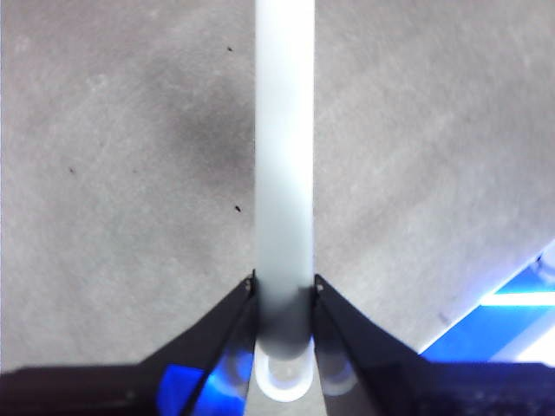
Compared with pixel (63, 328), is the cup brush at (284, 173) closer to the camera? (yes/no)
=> Yes
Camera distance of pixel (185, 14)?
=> About 30.5cm
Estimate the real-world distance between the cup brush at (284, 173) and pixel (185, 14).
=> About 24.8cm
